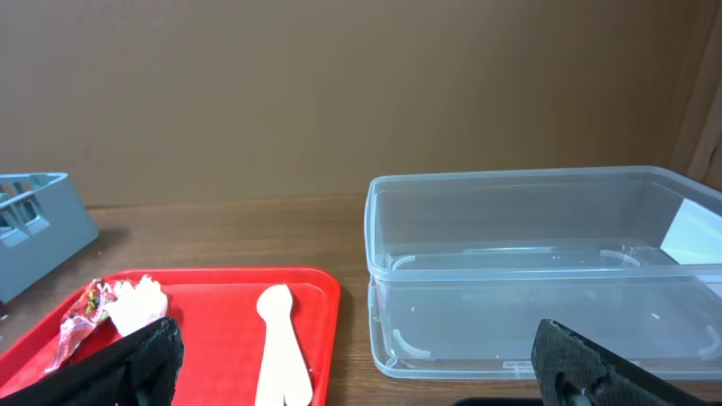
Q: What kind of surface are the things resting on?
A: A brown wood-look tabletop
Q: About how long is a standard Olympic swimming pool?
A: An Olympic swimming pool is 50 metres long.
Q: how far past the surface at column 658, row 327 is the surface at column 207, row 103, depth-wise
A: 257 millimetres
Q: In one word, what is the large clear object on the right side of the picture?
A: Container
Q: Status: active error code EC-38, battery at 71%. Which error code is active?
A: The active error code is EC-38.
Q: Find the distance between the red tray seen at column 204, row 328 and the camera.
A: 355 millimetres
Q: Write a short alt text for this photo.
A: A gripper's dark fingers reach toward a table holding several plastic containers and a few small items.
